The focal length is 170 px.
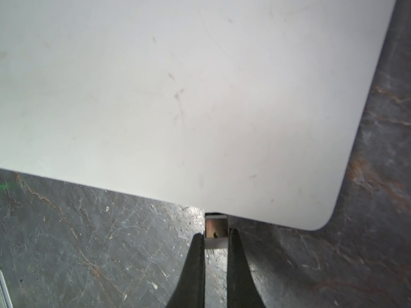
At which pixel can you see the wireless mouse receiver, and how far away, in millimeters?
[216, 230], 99 millimeters

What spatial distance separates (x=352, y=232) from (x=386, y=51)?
0.269 feet

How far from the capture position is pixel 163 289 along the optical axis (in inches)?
5.19

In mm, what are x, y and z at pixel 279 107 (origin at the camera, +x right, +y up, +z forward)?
(37, 22, 84)

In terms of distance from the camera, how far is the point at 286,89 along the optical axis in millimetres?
82

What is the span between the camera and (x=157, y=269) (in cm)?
13.4

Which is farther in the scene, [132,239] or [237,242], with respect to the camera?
[132,239]

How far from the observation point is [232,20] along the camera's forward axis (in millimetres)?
78

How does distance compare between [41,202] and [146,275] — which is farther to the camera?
[41,202]

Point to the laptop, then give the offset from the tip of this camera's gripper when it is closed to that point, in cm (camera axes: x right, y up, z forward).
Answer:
[182, 106], offset (-1.5, 7.0, -1.2)

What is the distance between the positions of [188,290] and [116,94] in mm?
83

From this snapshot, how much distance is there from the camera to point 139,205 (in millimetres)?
140

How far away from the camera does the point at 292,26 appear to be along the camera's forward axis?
78 mm

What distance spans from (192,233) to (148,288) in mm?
61

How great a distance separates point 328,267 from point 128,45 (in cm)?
14.3

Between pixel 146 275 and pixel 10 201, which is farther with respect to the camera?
pixel 10 201

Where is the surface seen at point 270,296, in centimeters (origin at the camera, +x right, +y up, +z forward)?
(3.7, -7.6, 10.0)

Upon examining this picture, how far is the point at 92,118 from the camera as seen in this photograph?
0.093 meters

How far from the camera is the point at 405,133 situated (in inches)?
2.94
